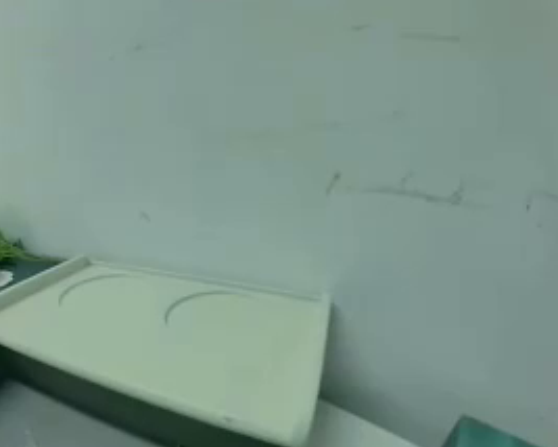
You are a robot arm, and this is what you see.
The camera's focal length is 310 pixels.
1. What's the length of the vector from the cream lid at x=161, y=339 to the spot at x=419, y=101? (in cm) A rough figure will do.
22
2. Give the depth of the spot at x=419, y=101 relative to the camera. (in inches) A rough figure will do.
8
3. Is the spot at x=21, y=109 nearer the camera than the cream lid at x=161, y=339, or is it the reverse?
cream lid at x=161, y=339
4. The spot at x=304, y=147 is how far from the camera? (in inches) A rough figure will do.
9
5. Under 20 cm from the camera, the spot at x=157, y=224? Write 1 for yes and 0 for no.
0
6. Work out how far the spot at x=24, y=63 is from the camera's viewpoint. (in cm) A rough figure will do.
27
